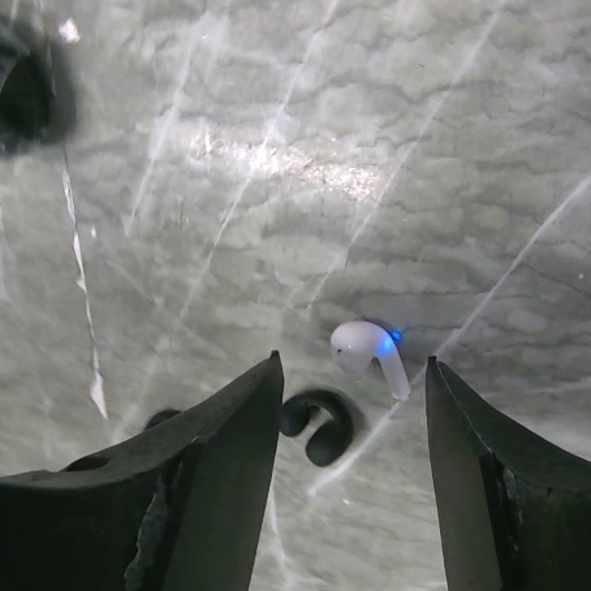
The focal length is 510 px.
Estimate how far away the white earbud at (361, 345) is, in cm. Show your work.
Physical size ≈ 2.6 cm
Endpoints: (335, 330), (406, 372)
Apparent size = √((406 − 335)² + (372 − 330)²) = 82 px
Depth = focal length × physical size / apparent size = 510 × 2.6 / 82 = 16.2 cm
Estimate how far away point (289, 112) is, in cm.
13.5
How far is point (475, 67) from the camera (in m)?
0.117
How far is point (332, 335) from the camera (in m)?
0.163
